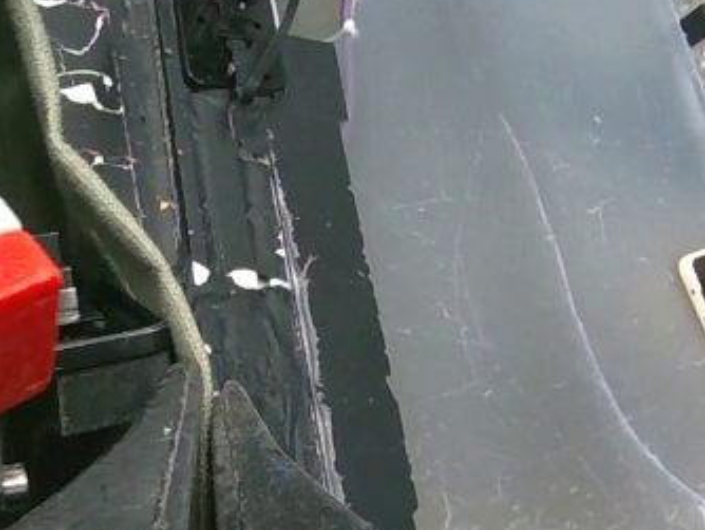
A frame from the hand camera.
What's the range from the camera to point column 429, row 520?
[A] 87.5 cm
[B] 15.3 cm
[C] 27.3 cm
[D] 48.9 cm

[D]

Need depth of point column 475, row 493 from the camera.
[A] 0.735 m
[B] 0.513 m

[B]

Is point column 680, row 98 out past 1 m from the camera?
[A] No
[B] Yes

[A]

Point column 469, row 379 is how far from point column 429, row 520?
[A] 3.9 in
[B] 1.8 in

[A]

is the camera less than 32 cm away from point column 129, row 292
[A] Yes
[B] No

[A]

